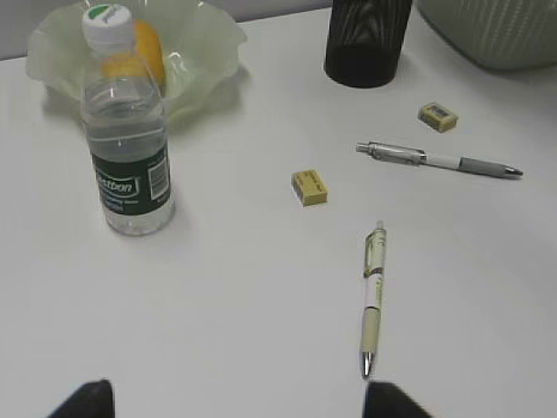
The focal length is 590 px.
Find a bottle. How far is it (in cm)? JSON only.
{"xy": [122, 108], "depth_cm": 40.1}
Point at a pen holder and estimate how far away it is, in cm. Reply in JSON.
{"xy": [368, 29], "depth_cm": 57.9}
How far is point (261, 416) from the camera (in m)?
0.37
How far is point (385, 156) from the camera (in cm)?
54.3
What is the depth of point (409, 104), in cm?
60.3
